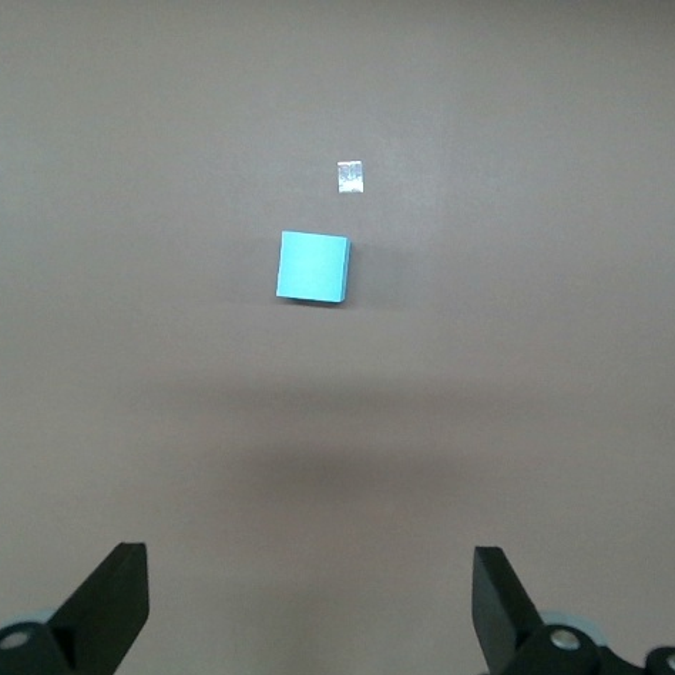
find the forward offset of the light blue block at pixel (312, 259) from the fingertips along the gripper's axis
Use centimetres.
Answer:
38.4 centimetres.
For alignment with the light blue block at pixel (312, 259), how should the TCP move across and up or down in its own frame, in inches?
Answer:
You'd move 1.0 inches to the left and 4.5 inches up.
